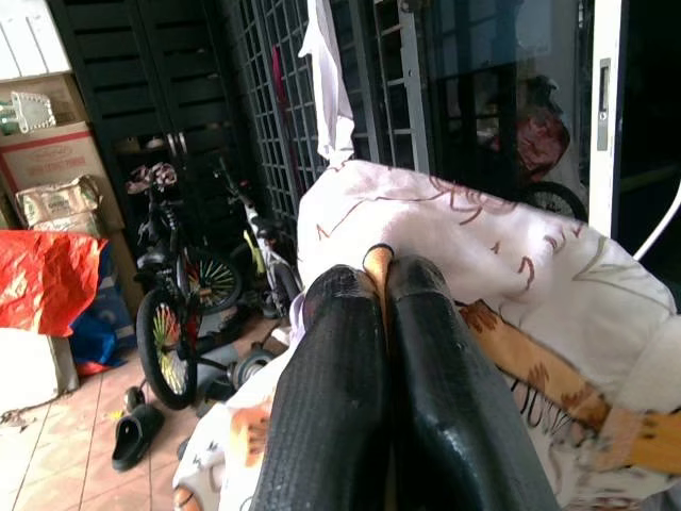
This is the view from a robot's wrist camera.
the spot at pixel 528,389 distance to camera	11.2 cm
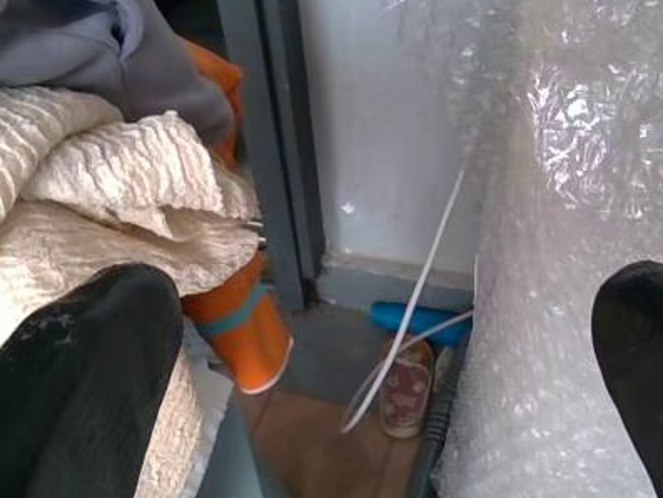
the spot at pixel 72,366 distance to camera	6.9 cm
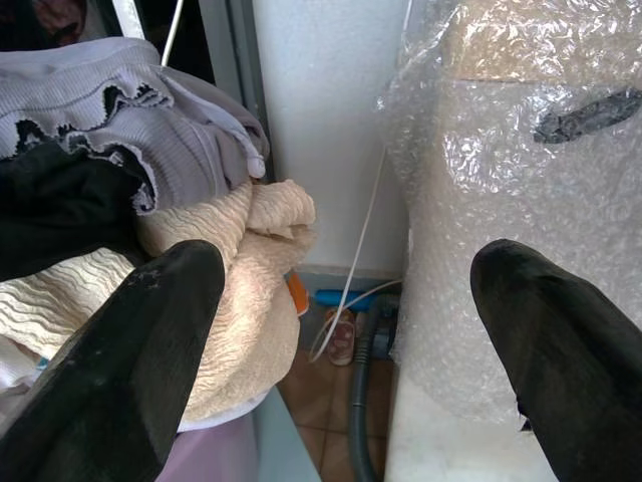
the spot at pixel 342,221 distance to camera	94.3 cm
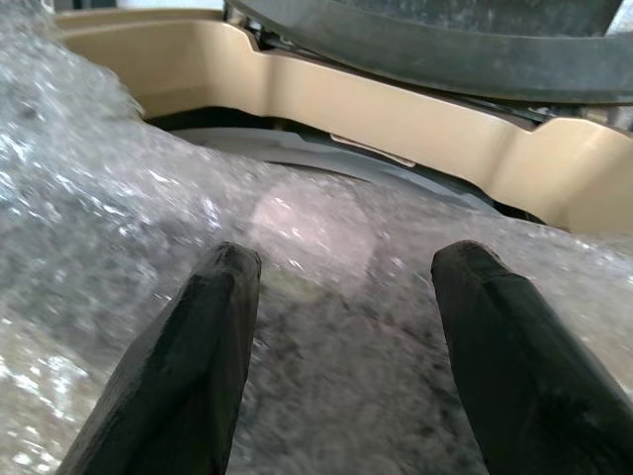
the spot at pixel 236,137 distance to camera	52.8 cm
